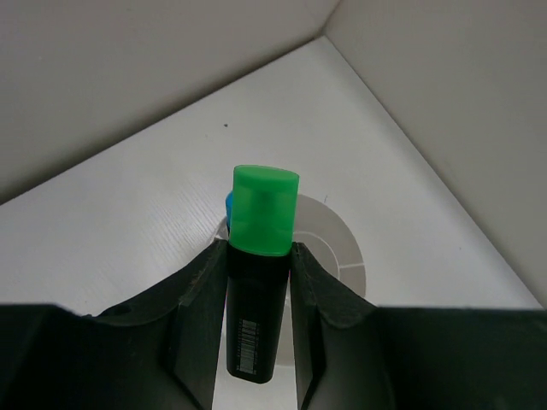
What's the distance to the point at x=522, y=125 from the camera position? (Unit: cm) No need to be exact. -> 38 centimetres.
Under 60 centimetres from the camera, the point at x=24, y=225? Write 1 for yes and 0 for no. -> 1
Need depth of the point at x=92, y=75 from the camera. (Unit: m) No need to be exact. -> 0.25 metres.
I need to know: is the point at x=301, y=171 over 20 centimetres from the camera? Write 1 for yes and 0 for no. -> 1
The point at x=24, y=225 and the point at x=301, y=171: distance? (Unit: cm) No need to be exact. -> 30 centimetres.
